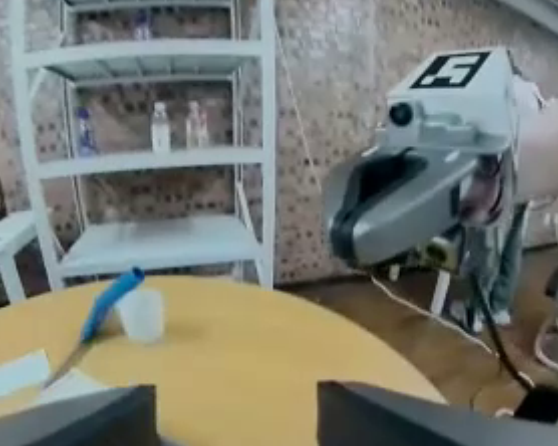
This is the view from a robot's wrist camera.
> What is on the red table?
The table is actually yellow, and it holds a white cup, a blue-handled tool and some pale, flat pieces.
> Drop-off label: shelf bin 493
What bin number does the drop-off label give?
Bin 493
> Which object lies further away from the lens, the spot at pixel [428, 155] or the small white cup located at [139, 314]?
the small white cup located at [139, 314]
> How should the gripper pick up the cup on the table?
Grip it gently by its sides, since it looks light and could be squeezed out of shape or tipped over.
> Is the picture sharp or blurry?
It is rather soft and blurry, with little fine detail on the objects.
